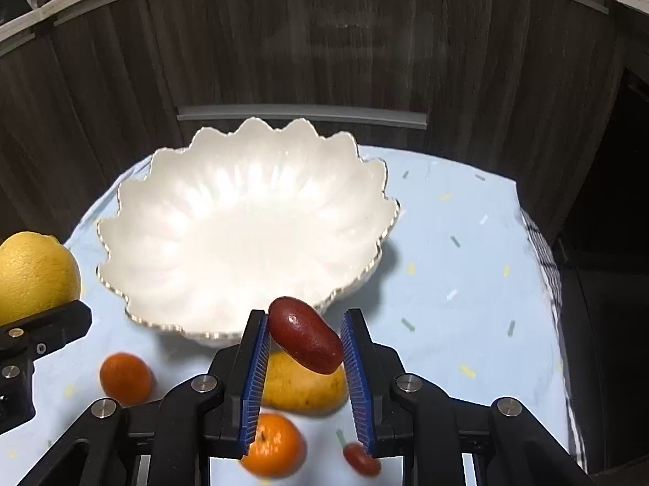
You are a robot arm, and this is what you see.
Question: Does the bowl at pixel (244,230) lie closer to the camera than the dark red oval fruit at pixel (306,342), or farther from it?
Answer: farther

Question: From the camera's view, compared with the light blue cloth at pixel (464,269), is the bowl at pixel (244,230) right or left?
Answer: left

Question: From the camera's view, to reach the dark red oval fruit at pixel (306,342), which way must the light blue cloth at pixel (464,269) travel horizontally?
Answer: left

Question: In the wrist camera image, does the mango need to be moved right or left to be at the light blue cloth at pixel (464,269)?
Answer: right

